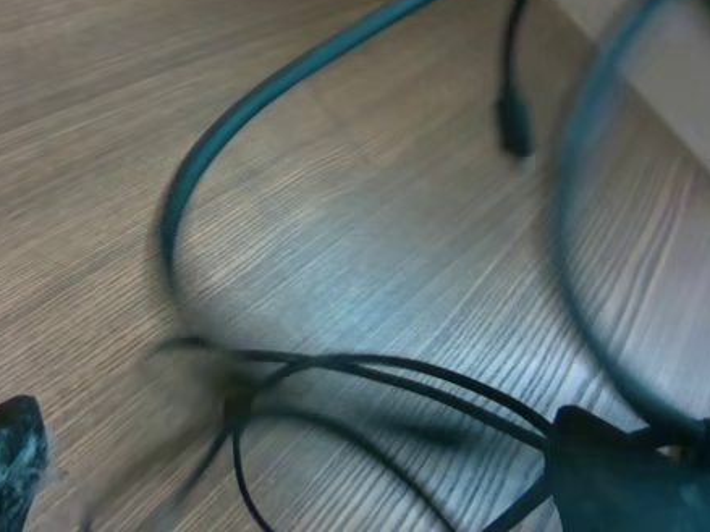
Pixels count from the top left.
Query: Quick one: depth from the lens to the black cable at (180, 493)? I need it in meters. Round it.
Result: 0.27 m
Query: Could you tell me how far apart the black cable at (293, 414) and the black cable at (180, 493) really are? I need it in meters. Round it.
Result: 0.08 m
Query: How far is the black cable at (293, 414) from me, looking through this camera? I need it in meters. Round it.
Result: 0.31 m
